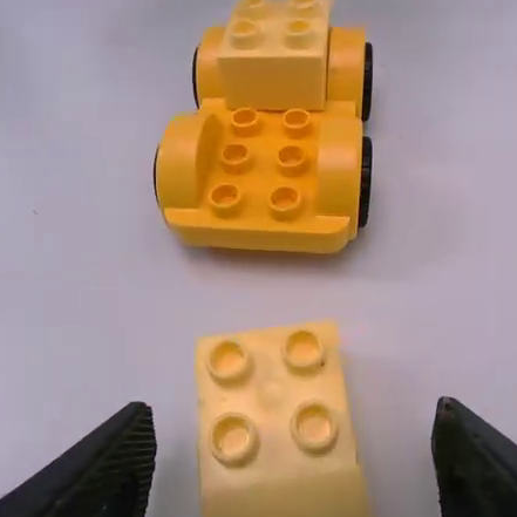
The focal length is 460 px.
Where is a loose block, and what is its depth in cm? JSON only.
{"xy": [276, 392], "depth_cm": 9.7}
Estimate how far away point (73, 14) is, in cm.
23.4
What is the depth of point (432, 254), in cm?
13.9
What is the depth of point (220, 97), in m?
0.152
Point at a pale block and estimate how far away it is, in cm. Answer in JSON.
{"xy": [273, 69], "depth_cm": 13.6}
